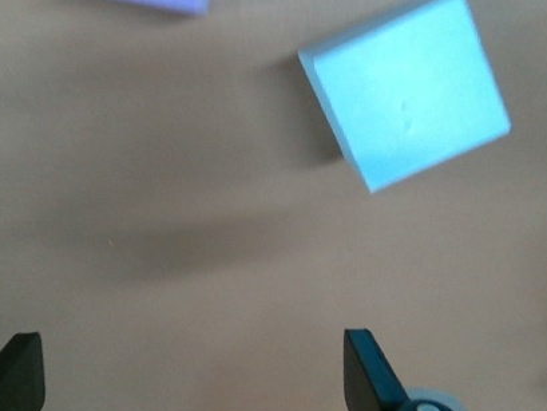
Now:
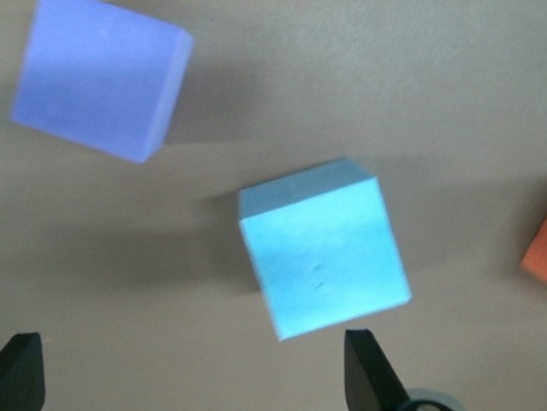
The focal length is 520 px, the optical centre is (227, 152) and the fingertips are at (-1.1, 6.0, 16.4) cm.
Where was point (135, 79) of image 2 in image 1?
out of view
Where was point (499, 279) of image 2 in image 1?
out of view
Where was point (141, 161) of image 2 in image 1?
[195, 9]
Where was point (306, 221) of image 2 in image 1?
[387, 54]
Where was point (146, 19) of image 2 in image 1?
out of view
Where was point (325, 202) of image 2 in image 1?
[407, 30]
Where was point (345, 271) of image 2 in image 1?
[436, 106]
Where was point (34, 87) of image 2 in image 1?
out of view
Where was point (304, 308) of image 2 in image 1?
[392, 154]
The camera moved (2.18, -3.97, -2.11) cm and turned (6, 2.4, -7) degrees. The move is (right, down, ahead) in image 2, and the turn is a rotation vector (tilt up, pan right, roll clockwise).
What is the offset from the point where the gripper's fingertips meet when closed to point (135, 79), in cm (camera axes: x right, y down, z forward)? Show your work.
In image 1: out of view, so can't triangulate
Estimated depth ≈ 22.0 cm
Right of the camera = (x - centre x) · depth / focal length = (135 - 227) · 22.0 / 520 = -3.9 cm
Down from the camera = (y - centre y) · depth / focal length = (79 - 152) · 22.0 / 520 = -3.1 cm
Offset = (right, down, depth) - fingertips = (-3.9, -3.1, 22.0) - (-1.1, 6.0, 16.4) = (-2.8, -9.1, 5.6) cm
Between the fingers? no
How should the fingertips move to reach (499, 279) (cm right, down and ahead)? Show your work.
In image 1: out of view, so can't triangulate
Estimated depth ≈ 28.6 cm
Right of the camera ≈ 15.1 cm
Down from the camera ≈ 7.1 cm
Offset = (right, down, depth) - fingertips = (15.1, 7.1, 28.6) - (-1.1, 6.0, 16.4) = (16.2, 1.1, 12.2) cm
Between the fingers? no
